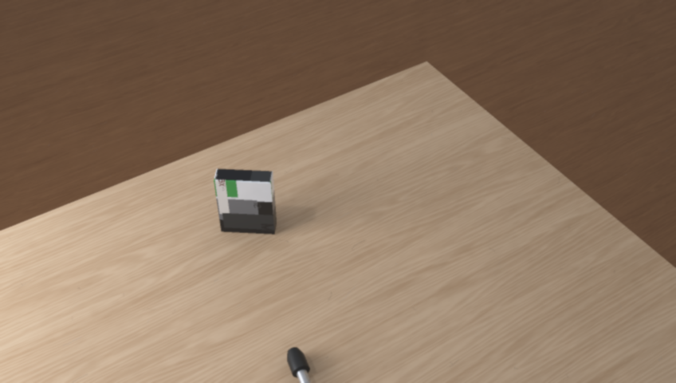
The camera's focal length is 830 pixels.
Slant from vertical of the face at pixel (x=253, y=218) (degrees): 0 degrees
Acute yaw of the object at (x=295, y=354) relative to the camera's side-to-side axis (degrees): 70 degrees
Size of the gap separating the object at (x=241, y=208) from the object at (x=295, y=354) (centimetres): 13 centimeters
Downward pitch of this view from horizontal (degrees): 45 degrees
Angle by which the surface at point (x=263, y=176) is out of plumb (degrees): 90 degrees
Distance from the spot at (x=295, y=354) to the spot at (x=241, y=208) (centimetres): 15 centimeters
